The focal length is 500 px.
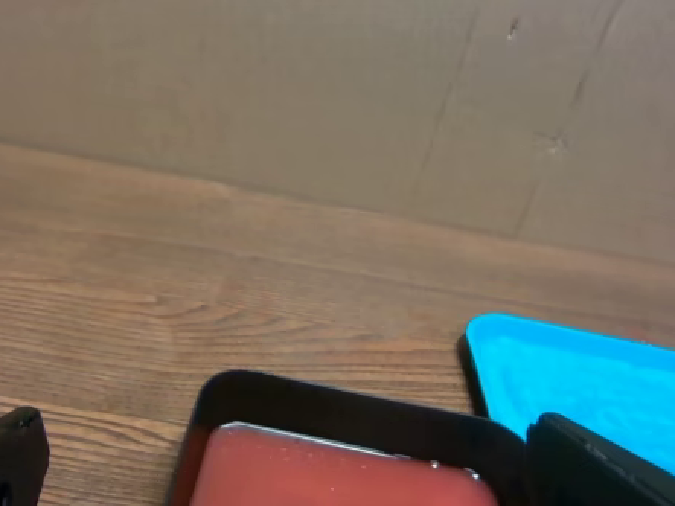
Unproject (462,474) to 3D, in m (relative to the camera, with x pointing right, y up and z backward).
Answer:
(0.073, -0.131, -0.297)

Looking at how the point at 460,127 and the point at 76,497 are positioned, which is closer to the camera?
the point at 76,497

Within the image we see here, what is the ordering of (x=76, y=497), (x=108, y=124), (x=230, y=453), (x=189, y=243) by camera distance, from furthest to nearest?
(x=108, y=124)
(x=189, y=243)
(x=230, y=453)
(x=76, y=497)

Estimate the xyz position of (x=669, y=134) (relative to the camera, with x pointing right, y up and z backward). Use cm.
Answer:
(38.1, 13.6, -61.0)

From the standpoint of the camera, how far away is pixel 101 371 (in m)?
0.300

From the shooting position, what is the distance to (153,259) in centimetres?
42.0

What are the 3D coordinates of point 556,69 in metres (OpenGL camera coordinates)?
(0.237, 0.200, -0.566)

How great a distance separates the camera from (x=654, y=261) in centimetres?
69.2

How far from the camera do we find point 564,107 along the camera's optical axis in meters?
0.587

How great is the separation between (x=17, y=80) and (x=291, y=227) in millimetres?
355

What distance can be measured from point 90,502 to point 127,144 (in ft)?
1.455

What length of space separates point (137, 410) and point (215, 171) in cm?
36.8

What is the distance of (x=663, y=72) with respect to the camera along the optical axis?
1.892 ft

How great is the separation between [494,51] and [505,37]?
1.6 cm

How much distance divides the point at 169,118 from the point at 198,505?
0.447 metres

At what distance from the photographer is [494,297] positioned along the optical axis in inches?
19.92

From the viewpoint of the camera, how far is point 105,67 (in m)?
0.529

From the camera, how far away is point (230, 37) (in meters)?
0.524

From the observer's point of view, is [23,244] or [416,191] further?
[416,191]

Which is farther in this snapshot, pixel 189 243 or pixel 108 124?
pixel 108 124

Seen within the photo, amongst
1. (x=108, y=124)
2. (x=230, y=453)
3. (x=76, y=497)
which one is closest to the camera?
(x=76, y=497)

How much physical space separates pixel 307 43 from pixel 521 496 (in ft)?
1.511

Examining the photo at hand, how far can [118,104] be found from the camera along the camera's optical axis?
1.798ft
